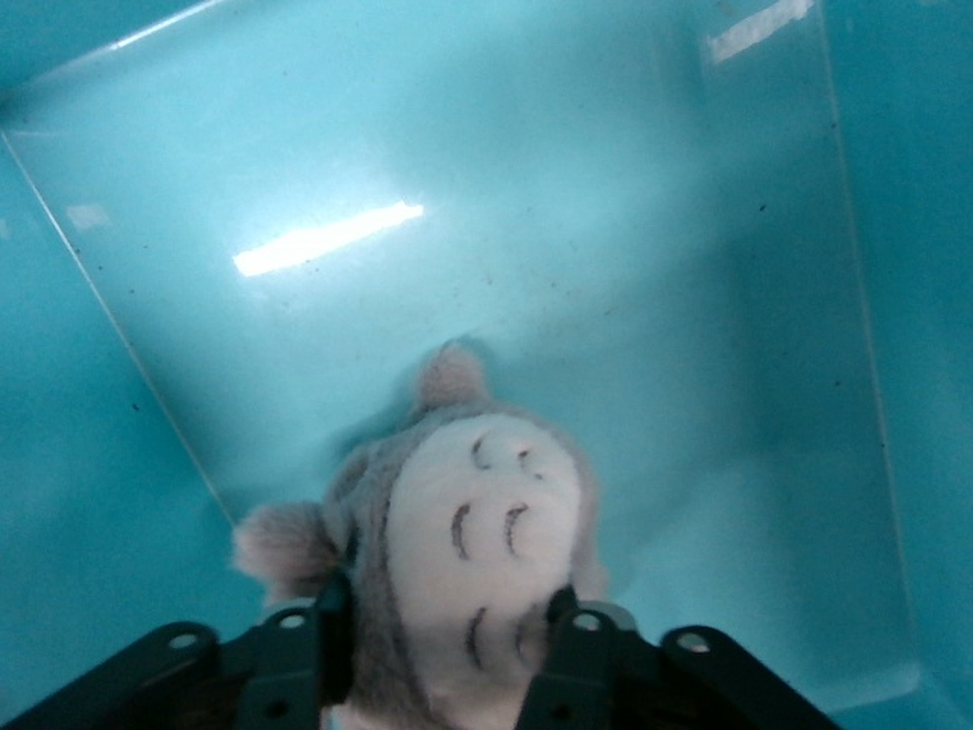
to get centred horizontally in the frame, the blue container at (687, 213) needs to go left.
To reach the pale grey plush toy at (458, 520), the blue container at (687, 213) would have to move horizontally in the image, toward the left.
